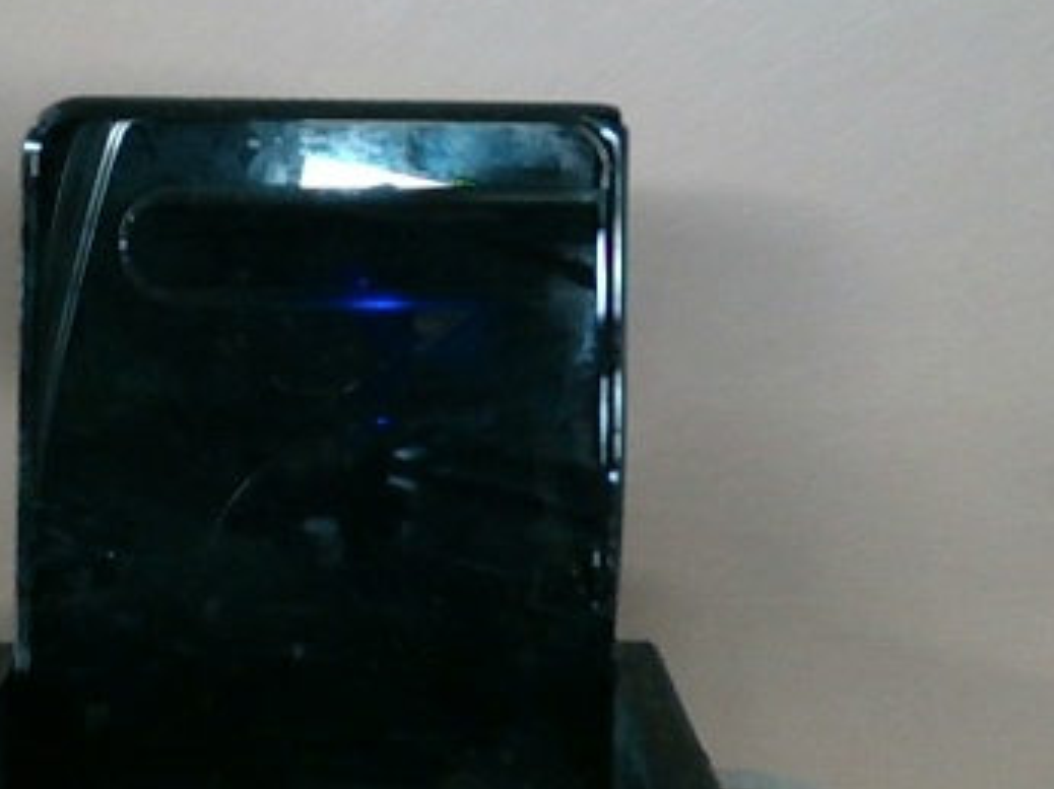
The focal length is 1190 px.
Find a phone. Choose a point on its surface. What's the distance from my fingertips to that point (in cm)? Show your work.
Where the fingertips would meet: at (313, 688), depth ≈ 16.4 cm
Phone: at (321, 357), depth ≈ 13.1 cm
Forward = object depth − fingertip depth = 13.1 − 16.4 = -3.3 cm
Right of the fingertips ≈ 0.3 cm
Down from the fingertips ≈ -4.9 cm
Straight-line distance = √(forward² + right² + down²) = √((-3.3)² + 0.3² + (-4.9)²) = 5.9 cm
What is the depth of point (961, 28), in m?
0.177
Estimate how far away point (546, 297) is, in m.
0.132
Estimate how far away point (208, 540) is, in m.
0.131
